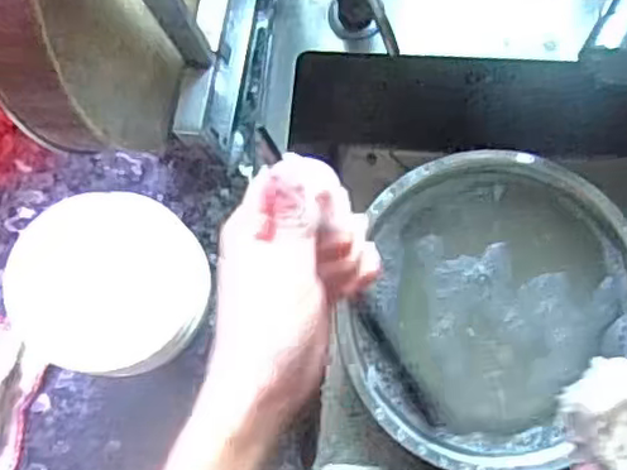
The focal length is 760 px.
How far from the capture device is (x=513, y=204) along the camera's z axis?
0.712 m

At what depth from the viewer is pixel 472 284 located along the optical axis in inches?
26.87

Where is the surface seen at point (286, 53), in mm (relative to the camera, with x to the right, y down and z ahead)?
(-21, -154, 631)

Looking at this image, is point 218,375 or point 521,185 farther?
point 521,185

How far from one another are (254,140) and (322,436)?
0.301m

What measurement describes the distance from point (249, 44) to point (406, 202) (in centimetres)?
20.9

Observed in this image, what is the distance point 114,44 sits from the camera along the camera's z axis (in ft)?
1.455

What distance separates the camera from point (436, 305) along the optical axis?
2.248 ft

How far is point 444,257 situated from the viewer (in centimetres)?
69.3

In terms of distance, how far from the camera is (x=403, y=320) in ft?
2.264

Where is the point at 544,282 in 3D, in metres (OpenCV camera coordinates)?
(0.212, 0.043, 0.678)

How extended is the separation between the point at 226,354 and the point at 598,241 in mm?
446

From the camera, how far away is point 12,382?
1.900 feet

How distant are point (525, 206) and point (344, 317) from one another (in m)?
0.201

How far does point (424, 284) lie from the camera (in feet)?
2.263

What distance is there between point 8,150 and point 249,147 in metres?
0.193

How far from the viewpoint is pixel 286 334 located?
35.3cm

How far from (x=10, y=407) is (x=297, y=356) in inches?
12.14

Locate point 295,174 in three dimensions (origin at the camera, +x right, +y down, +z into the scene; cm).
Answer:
(-0.7, -2.8, 35.1)
